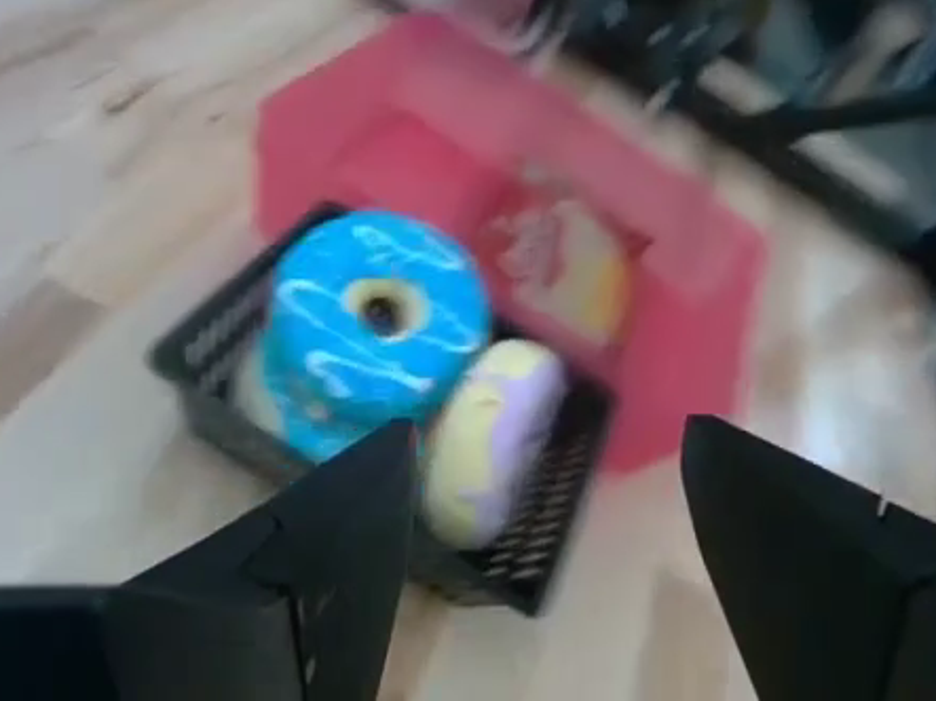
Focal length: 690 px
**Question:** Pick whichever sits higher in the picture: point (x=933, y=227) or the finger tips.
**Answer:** Point (x=933, y=227).

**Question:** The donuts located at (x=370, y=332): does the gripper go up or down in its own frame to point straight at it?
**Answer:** down

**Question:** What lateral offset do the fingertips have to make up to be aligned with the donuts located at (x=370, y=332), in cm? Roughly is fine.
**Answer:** left by 5

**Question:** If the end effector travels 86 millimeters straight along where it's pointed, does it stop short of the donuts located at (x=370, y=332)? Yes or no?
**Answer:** Yes.

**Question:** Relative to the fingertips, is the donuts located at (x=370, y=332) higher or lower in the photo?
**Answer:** Higher.

